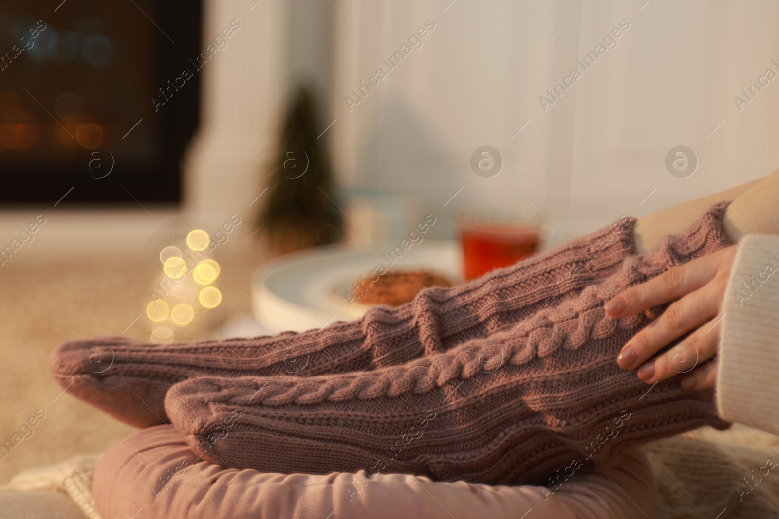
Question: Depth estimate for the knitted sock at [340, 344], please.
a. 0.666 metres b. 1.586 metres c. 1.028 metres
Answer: a

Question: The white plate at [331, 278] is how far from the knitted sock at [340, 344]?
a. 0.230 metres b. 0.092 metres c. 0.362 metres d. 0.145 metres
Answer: a

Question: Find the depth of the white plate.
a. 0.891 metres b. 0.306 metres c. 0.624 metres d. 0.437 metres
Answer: a

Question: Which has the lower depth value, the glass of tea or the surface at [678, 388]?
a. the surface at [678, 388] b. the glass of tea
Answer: a

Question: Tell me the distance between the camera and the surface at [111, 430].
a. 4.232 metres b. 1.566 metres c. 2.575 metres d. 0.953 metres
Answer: d

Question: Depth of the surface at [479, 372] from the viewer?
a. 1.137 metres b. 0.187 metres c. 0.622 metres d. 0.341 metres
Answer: c

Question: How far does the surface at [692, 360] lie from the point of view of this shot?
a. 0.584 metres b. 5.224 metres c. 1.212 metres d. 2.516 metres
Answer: a

